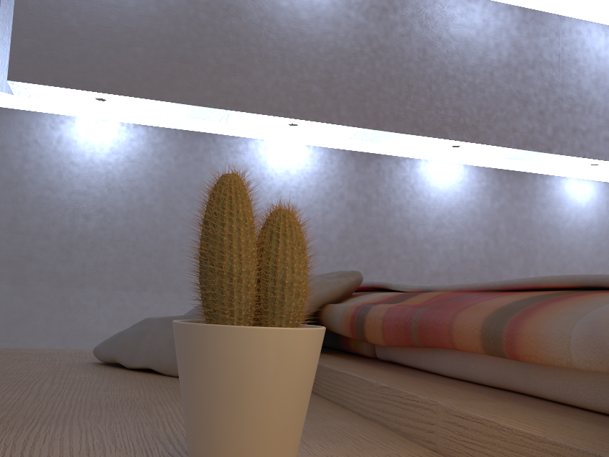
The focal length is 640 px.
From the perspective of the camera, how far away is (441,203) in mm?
3643

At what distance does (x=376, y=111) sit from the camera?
10.9 feet

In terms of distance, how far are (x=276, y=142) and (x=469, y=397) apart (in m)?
2.75

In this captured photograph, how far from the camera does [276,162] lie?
11.1ft

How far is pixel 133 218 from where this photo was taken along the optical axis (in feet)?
10.3

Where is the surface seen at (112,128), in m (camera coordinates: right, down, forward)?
(-0.94, -0.49, 3.15)

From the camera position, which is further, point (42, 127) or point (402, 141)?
point (402, 141)

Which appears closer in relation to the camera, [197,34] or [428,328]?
[428,328]

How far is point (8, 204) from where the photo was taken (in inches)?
117

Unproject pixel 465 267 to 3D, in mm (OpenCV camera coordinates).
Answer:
(926, 225, 3649)

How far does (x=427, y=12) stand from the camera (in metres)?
3.48

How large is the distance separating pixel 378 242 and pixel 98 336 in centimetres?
154

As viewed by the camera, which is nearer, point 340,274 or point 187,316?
point 187,316

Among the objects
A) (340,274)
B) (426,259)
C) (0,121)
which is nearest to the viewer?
(340,274)

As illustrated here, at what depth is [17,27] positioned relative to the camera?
9.37 feet

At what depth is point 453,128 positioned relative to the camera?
3.46 meters

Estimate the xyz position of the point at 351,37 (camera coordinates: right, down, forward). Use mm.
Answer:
(245, -994, 3332)

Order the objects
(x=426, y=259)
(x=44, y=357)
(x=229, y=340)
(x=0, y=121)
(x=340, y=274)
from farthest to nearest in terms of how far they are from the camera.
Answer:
(x=426, y=259) → (x=0, y=121) → (x=44, y=357) → (x=340, y=274) → (x=229, y=340)

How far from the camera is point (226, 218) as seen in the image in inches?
22.6

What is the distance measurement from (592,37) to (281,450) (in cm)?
391

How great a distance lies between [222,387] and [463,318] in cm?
40

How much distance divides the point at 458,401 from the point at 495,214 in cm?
320

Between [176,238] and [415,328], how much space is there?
2.40 meters
